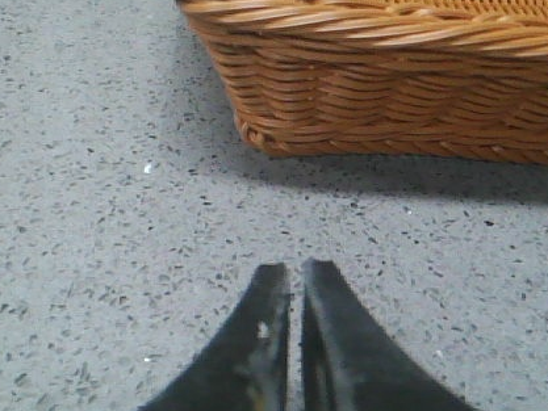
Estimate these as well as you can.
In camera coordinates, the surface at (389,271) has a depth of 7.4 inches.
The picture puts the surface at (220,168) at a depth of 8.4 inches.
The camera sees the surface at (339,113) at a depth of 7.9 inches.
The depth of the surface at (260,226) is 7.7 inches.
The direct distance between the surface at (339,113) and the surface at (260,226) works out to 1.7 inches.
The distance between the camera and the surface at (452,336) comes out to 6.8 inches.
